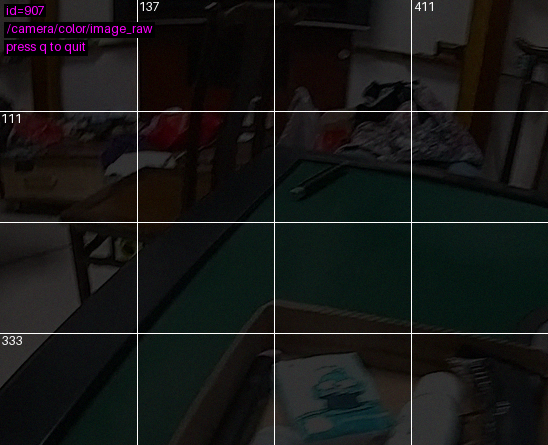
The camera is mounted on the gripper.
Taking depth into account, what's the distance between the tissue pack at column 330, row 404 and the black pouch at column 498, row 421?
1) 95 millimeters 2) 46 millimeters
1
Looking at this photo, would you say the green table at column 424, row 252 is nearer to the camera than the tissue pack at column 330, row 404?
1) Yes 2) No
2
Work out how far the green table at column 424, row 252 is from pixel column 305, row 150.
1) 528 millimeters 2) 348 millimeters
2
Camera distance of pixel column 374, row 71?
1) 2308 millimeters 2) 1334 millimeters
1
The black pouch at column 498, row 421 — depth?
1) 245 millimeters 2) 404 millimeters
1
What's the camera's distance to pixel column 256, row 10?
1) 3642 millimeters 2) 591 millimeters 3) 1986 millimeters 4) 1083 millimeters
4
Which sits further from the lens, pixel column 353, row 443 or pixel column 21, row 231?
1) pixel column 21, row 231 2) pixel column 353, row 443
1
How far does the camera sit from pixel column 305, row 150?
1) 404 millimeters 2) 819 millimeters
2
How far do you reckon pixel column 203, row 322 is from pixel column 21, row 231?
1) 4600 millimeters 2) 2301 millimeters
2
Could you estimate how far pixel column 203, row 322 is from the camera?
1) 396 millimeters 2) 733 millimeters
1
